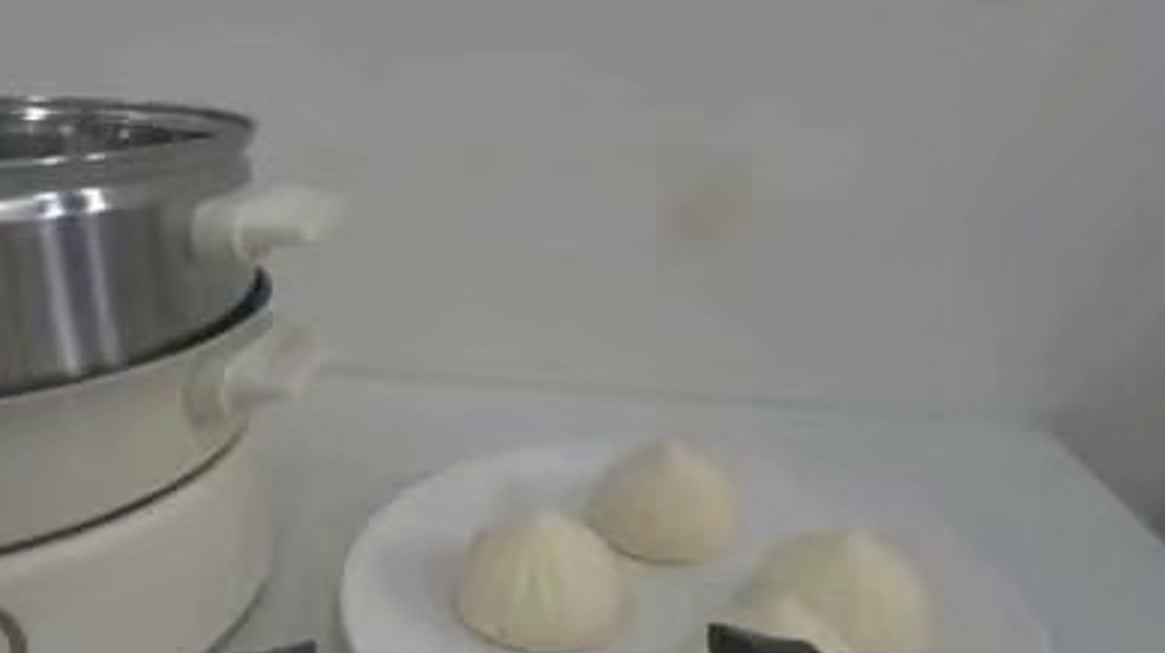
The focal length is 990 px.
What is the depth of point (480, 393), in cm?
76.5
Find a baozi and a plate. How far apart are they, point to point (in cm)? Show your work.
Baozi: pixel (546, 582), depth ≈ 45.2 cm
Plate: pixel (408, 606), depth ≈ 46.4 cm
Gap in the image plane ≈ 6.5 cm
Depth gap = 46.4 − 45.2 = 1.2 cm
Straight-line distance = √(gap in the image plane² + depth gap²) = √(6.5² + 1.2²) = 6.6 cm
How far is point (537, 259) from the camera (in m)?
0.744
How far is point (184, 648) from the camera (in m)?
0.423
